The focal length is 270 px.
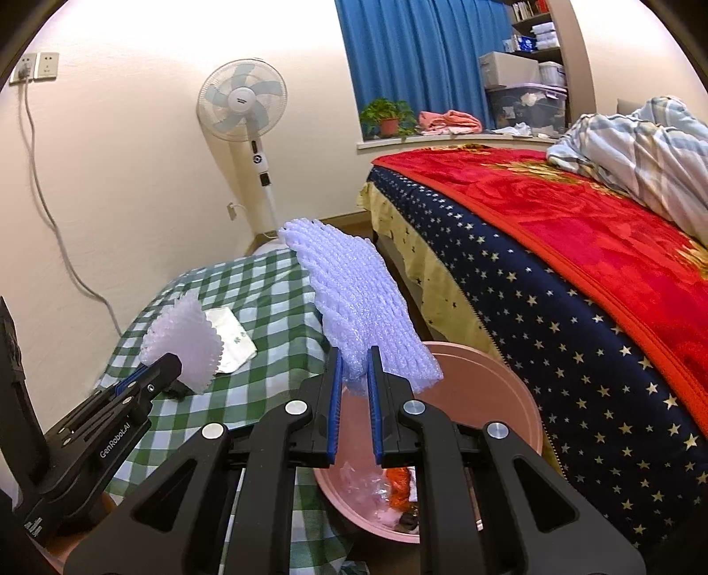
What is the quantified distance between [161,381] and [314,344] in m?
0.238

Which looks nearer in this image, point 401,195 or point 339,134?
point 401,195

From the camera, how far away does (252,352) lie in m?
0.355

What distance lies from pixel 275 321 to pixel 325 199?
130.2cm

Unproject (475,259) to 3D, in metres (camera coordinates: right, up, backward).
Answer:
(0.161, 0.042, -0.335)

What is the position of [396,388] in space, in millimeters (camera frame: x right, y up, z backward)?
(15, -35, -92)

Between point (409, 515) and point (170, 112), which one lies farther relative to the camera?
point (170, 112)

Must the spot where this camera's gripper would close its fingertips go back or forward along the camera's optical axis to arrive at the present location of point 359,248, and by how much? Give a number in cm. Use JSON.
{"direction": "forward", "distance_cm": 5.6}

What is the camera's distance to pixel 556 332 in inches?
7.69

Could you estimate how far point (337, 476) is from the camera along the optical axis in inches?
10.10

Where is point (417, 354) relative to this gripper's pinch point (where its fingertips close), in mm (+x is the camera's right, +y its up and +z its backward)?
(32, 4, -7)

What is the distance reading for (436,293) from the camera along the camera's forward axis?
478 mm

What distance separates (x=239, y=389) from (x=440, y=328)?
1.190ft

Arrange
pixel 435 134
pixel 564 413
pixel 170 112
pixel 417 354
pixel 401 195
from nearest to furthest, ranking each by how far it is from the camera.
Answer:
pixel 417 354
pixel 564 413
pixel 401 195
pixel 170 112
pixel 435 134

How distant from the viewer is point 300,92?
47.29 inches

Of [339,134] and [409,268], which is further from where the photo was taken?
[339,134]

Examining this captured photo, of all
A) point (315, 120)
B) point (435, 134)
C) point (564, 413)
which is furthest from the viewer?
point (435, 134)

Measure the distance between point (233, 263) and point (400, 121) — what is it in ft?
5.159

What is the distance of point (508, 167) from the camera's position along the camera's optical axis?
58.9 centimetres

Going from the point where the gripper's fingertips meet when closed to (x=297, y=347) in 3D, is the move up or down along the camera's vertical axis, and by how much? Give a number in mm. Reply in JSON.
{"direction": "down", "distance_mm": 38}

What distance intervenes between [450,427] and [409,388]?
0.025 metres

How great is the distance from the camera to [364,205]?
3.917 ft

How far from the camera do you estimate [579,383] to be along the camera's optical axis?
0.163 metres

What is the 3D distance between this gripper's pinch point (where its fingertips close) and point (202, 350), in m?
0.133

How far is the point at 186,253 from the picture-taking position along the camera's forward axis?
0.810 meters

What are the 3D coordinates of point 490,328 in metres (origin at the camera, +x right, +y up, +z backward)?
(0.176, -0.049, -0.317)

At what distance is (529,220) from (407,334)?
265 millimetres
